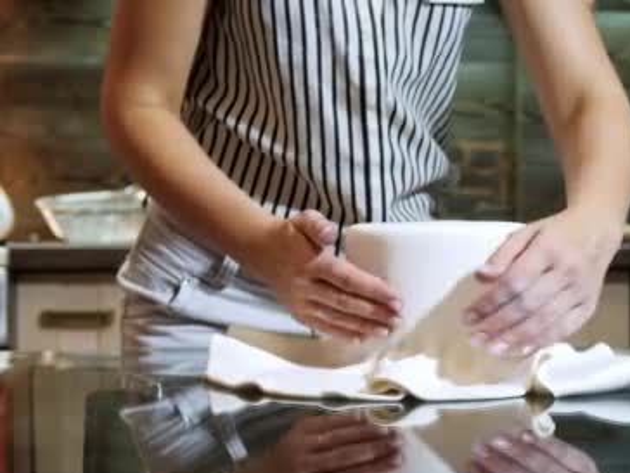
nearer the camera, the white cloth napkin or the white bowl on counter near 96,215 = the white cloth napkin
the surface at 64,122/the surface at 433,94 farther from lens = the surface at 64,122
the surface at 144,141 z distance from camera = 2.55 m
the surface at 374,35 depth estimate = 2.69 m
